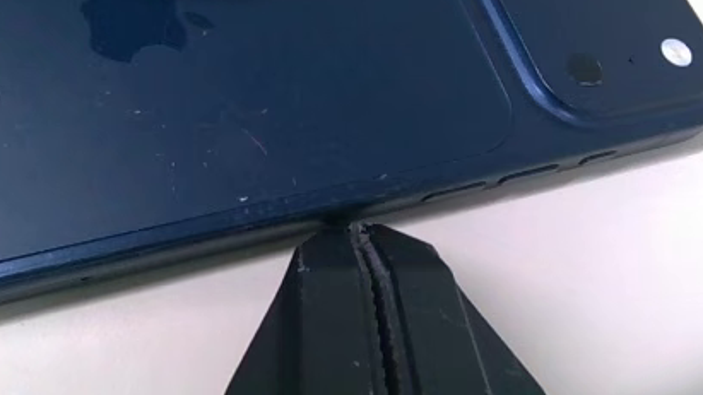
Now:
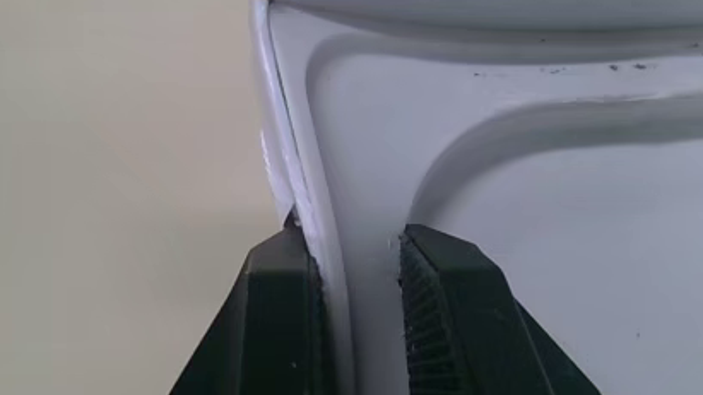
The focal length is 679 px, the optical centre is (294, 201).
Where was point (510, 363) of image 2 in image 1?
on the gripper
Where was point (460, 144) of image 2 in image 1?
out of view
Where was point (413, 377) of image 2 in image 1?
on the gripper
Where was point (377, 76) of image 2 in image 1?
out of view
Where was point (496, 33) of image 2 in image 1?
out of view
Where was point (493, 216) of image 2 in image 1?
out of view
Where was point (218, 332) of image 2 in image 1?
on the gripper
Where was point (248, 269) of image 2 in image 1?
on the gripper
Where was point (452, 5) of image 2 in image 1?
out of view
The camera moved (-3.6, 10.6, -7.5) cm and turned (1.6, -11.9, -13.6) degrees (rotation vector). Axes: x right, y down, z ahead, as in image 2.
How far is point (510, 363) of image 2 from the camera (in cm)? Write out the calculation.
In image 1: it moves with the camera, so can't triangulate
Depth by eye ~ 6.6 cm
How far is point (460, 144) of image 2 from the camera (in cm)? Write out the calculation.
In image 1: out of view, so can't triangulate
Depth by eye ~ 10.8 cm
